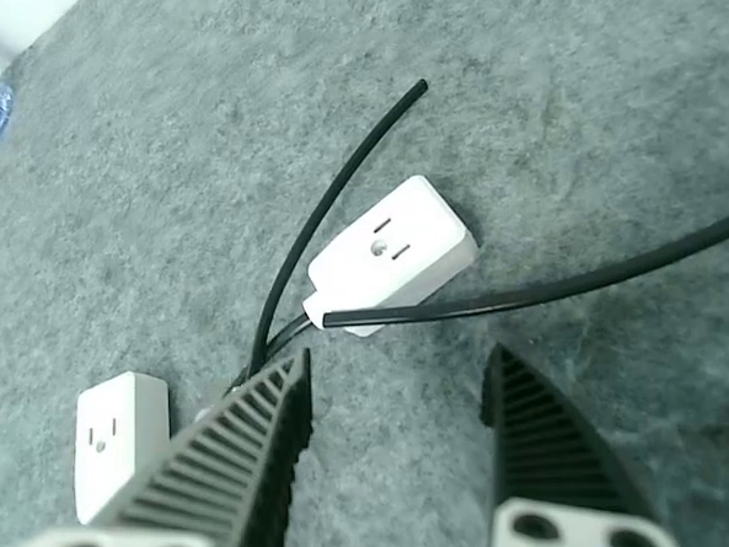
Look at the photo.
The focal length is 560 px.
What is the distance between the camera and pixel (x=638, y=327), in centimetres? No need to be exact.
around 15 centimetres
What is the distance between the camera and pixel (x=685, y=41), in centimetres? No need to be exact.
around 17 centimetres
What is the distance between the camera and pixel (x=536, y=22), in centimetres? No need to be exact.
around 19 centimetres
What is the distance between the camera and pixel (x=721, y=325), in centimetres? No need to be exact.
around 14 centimetres
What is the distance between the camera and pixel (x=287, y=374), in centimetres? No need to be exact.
around 12 centimetres
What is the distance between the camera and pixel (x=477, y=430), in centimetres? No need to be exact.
around 16 centimetres
